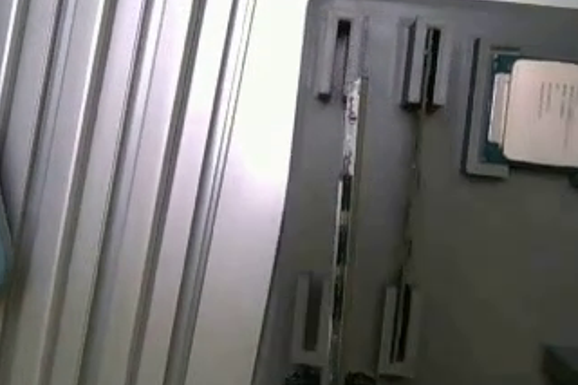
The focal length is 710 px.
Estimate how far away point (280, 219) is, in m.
0.32
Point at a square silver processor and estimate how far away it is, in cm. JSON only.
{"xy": [553, 109], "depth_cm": 28.6}
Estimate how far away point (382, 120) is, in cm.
30.3
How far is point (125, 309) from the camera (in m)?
0.32
